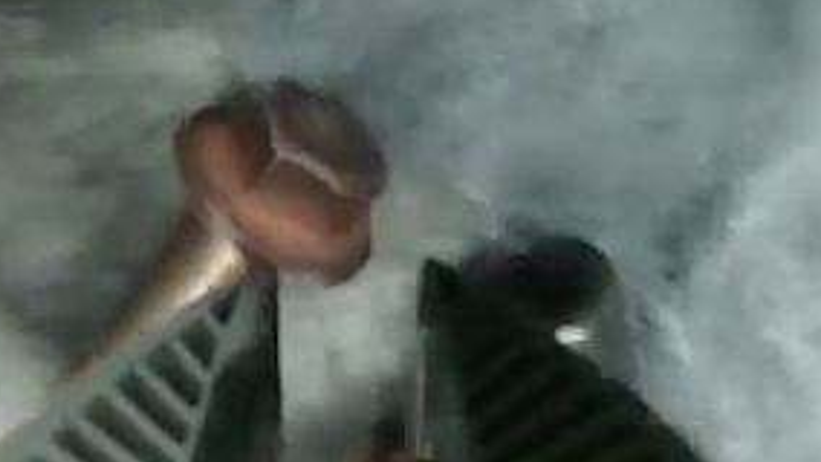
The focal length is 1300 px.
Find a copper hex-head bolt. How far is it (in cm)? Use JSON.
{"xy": [278, 163], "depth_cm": 11.7}
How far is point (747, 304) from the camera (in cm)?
13.4
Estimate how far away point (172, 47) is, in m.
0.117
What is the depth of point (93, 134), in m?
0.122
